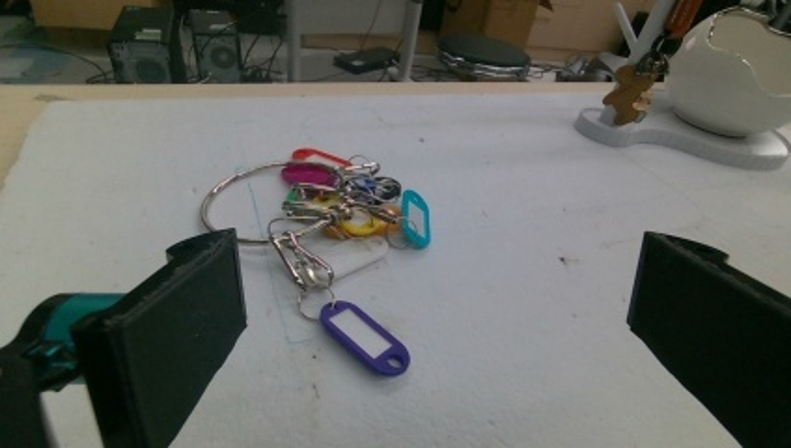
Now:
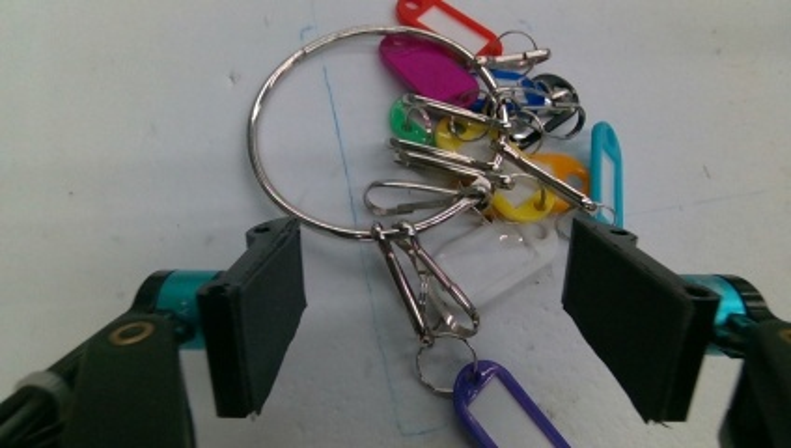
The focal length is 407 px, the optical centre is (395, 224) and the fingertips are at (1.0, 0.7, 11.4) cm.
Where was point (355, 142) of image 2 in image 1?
[266, 213]
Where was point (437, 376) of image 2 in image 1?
[312, 311]
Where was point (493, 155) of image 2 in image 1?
[341, 204]
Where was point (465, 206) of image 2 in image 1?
[323, 223]
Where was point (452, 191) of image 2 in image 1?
[316, 218]
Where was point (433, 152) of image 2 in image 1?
[308, 205]
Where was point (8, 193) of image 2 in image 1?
[53, 244]
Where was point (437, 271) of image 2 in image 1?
[307, 253]
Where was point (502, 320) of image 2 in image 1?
[356, 286]
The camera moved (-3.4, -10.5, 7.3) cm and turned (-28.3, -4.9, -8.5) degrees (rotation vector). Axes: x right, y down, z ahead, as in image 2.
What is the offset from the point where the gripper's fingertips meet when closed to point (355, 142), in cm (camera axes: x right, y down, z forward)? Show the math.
Same point in image 1: (266, 213)
Lens distortion: small
Corrected for the turn = (266, 213) rotated by (28.3, 4.9, 8.5) degrees = (306, -26)
Disparity in y = -26 - 142 = -168 px
Pixels from centre = -26 - 224 = -250 px
Depth = (focal length · move down - pixels from centre · move ahead) / disparity = (407 · (-10.5) - (-250) · 7.3) / (-168) = (-4273.5 - (-1825)) / (-168) = -2448.5 / (-168) = 14.6 cm
Right of the camera = (x - centre x) · depth / focal length = (355 - 395) · 14.6 / 407 = -1.4 cm
Down from the camera = (y - centre y) · depth / focal length = (142 - 224) · 14.6 / 407 = -2.9 cm
From the fingertips = (right, down, depth) - fingertips = (-1.4, -2.9, 14.6) - (1.0, 0.7, 11.4) = (-2.4, -3.6, 3.2) cm
Between the fingers? no
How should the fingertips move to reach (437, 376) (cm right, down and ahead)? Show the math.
Same point in image 1: (312, 311)
Lens distortion: small
Corrected for the turn = (312, 311) rotated by (28.3, 4.9, 8.5) degrees = (350, 95)
Disparity in y = 95 - 376 = -281 px
Pixels from centre = 95 - 224 = -129 px
Depth = (focal length · move down - pixels from centre · move ahead) / disparity = (407 · (-10.5) - (-129) · 7.3) / (-281) = (-4273.5 - (-941.7)) / (-281) = -3331.8 / (-281) = 11.9 cm
Right of the camera = (x - centre x) · depth / focal length = (437 - 395) · 11.9 / 407 = 1.2 cm
Down from the camera = (y - centre y) · depth / focal length = (376 - 224) · 11.9 / 407 = 4.4 cm
From the fingertips = (right, down, depth) - fingertips = (1.2, 4.4, 11.9) - (1.0, 0.7, 11.4) = (0.2, 3.7, 0.5) cm
Between the fingers? no
